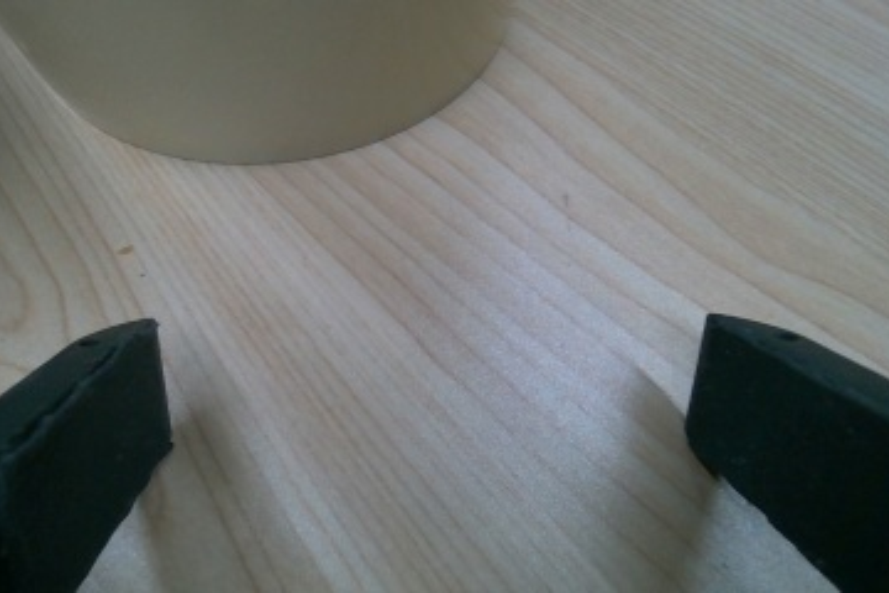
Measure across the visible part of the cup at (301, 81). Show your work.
Actual size: about 9.8 cm
Opposite edges: (48, 81), (472, 81)
Size in the image = 472 - 48 = 424 px
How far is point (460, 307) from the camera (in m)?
0.106
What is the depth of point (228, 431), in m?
0.096
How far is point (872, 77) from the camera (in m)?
0.135
